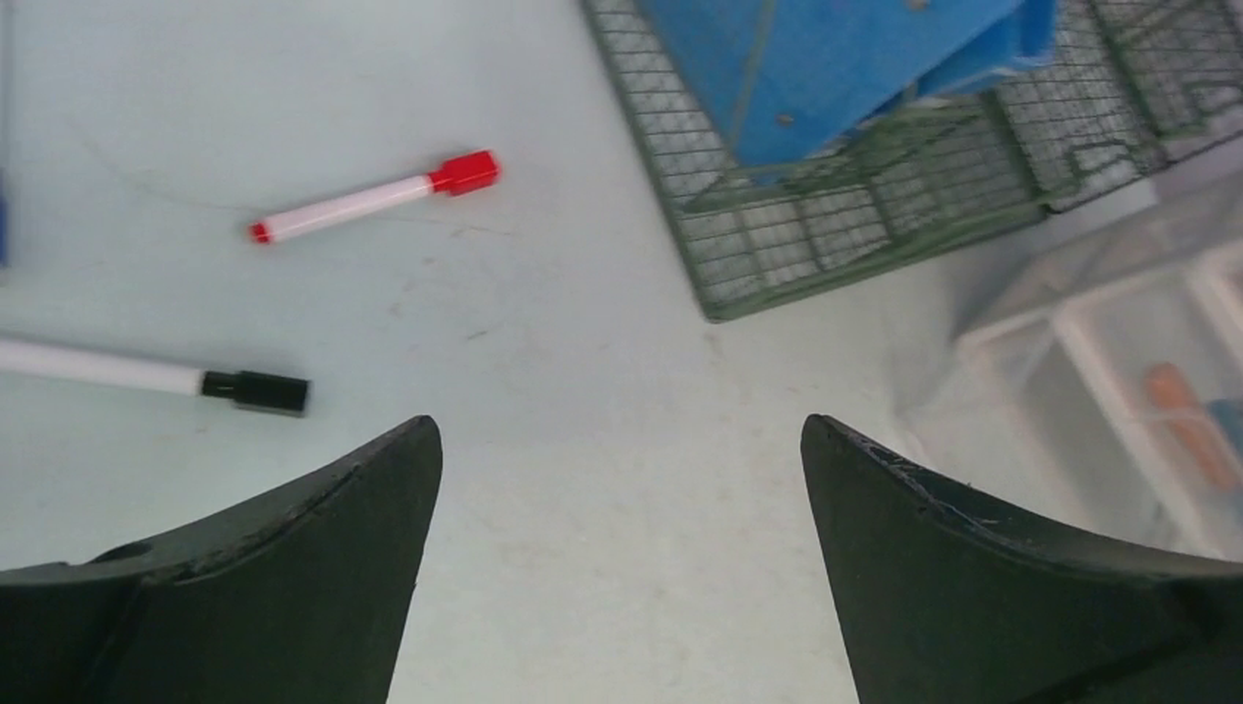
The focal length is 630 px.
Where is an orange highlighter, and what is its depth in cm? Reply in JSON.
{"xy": [1171, 395], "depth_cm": 36.4}
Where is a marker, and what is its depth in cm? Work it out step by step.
Location: (468, 172)
Edges: (254, 240), (496, 164)
Size in pixels = sqrt((496 - 254)**2 + (240 - 164)**2) = 254 px
Actual size ~ 10.3 cm
Distance from the camera = focal length * actual size / size in pixels = 630 * 10.3 / 254 = 25.5 cm
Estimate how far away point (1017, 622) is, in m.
0.068
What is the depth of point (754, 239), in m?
0.359
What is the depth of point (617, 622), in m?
0.262
